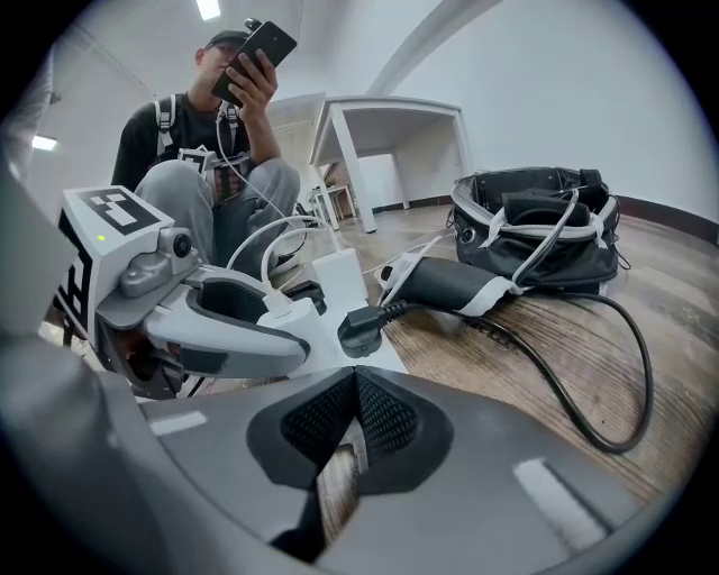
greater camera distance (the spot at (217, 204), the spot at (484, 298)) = the spot at (217, 204)
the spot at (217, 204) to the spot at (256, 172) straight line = 136 millimetres
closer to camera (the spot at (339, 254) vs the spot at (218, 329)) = the spot at (218, 329)
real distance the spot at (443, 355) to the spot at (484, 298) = 73 millimetres
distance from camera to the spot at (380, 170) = 2128 millimetres
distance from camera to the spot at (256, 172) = 363 millimetres
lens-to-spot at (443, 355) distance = 139 millimetres
